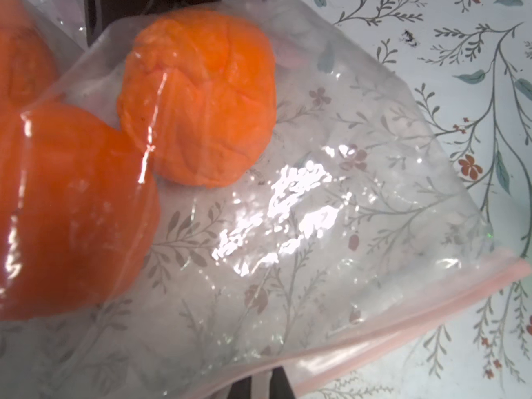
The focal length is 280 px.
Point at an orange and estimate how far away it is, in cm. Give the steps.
Position in the image: (197, 95)
Edges: (123, 81), (275, 114)
Span in the image = √((275 - 123)² + (114 - 81)²) = 156 px
Real span ≈ 5.5 cm
Depth = focal length × real span / span in the image = 280 × 5.5 / 156 = 9.9 cm
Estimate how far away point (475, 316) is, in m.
0.14
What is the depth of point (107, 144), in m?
0.09
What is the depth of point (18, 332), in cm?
11.8
